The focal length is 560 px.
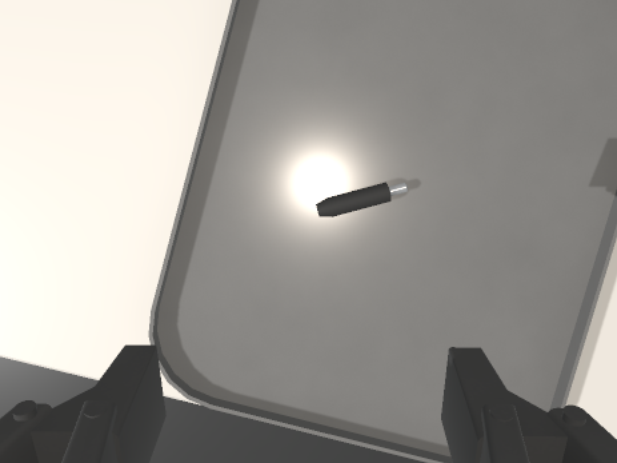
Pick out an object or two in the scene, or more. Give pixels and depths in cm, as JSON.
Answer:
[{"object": "plug", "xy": [359, 199], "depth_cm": 31.1}, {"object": "tray", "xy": [429, 103], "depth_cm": 31.8}]

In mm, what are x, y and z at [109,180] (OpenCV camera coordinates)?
(-113, -29, 319)

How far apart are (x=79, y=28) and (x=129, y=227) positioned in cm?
11.4

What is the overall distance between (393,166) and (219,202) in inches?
4.03

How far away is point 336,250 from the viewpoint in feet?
1.063

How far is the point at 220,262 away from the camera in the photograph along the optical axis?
0.322 m

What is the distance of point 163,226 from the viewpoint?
322 mm

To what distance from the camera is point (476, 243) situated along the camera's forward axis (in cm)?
32.7

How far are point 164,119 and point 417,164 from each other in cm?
14.7

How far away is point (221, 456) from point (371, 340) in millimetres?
885

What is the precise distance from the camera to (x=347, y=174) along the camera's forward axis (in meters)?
0.320

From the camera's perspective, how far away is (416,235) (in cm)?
32.5

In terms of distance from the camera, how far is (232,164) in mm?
318

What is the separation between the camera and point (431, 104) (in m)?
0.319

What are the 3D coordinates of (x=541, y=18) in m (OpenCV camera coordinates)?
(0.134, -0.122, 0.316)
